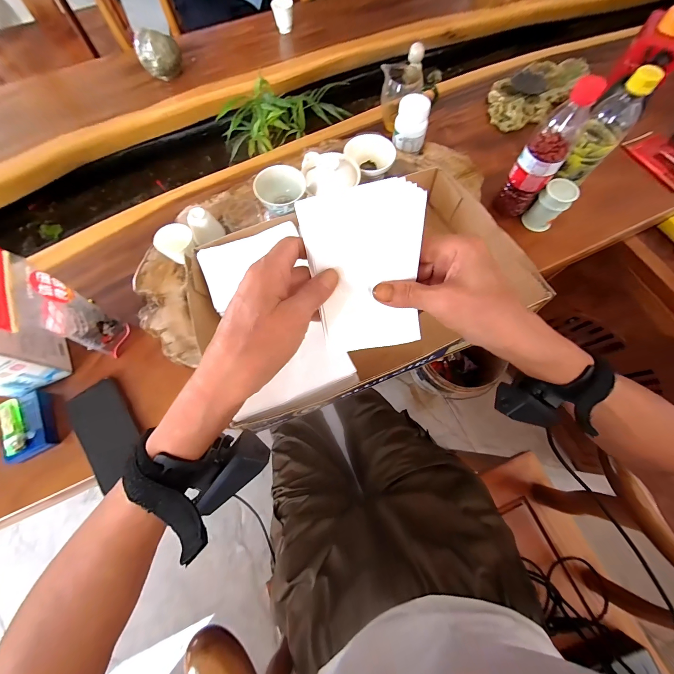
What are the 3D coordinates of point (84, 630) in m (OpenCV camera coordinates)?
(-0.166, 0.193, 0.187)

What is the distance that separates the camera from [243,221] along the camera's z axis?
1.632 ft

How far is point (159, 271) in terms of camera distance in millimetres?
469

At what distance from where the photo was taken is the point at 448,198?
0.46 meters

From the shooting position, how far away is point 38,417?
42.7 centimetres

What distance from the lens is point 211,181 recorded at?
0.58 metres

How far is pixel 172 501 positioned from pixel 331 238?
0.22 m

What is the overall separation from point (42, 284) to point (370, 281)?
0.43 metres

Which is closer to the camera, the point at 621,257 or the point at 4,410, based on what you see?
the point at 4,410

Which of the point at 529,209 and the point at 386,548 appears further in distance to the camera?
the point at 529,209

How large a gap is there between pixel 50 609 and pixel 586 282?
1.00 metres

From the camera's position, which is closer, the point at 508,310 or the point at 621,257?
the point at 508,310

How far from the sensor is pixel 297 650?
1.321 feet

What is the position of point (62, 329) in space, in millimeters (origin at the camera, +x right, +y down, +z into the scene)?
(-375, -11, 388)

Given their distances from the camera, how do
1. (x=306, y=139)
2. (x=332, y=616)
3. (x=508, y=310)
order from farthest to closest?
(x=306, y=139)
(x=332, y=616)
(x=508, y=310)

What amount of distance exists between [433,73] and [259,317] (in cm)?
91.7

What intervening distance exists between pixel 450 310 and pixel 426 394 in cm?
98.9

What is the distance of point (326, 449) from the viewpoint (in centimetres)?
68.5

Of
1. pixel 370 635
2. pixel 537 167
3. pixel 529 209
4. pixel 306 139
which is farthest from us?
pixel 306 139

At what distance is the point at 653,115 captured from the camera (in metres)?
0.61

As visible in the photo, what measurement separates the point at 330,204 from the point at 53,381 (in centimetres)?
53.0

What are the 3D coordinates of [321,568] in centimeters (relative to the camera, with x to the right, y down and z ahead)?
(-2.4, 36.8, 45.2)

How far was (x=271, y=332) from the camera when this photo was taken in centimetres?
19.7
